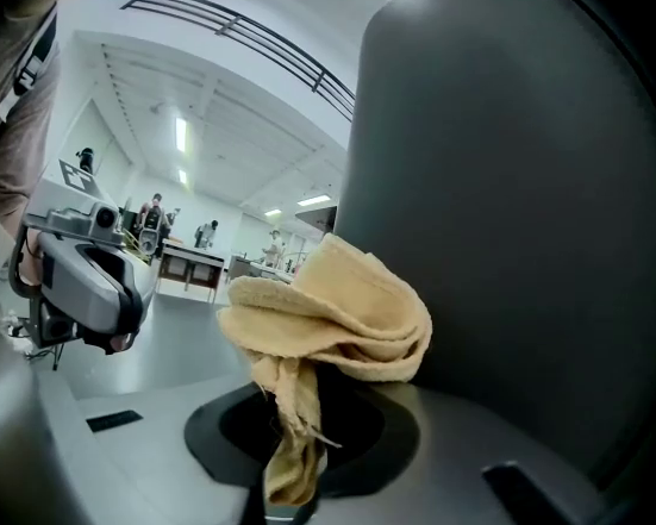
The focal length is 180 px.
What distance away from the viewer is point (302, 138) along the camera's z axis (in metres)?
2.609

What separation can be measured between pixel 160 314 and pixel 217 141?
3594 millimetres

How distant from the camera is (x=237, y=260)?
166.66 inches

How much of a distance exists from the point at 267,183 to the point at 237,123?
1999 mm

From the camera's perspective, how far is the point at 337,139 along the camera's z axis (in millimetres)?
2255

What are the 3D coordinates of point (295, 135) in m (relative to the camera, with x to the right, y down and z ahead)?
(-0.474, -2.057, 2.555)

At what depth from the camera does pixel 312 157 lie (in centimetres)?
291.9

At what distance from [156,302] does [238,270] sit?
3464 millimetres

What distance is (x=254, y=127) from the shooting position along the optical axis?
2465 millimetres

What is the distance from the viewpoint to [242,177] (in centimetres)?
427.1

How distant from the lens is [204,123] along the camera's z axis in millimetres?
2326

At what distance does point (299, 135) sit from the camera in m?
2.544

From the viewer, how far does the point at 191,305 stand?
4.088 ft

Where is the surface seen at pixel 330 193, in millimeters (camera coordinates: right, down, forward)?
(74, -1677, 4260)

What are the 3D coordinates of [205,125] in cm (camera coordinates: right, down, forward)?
(-212.2, -252.5, 239.3)
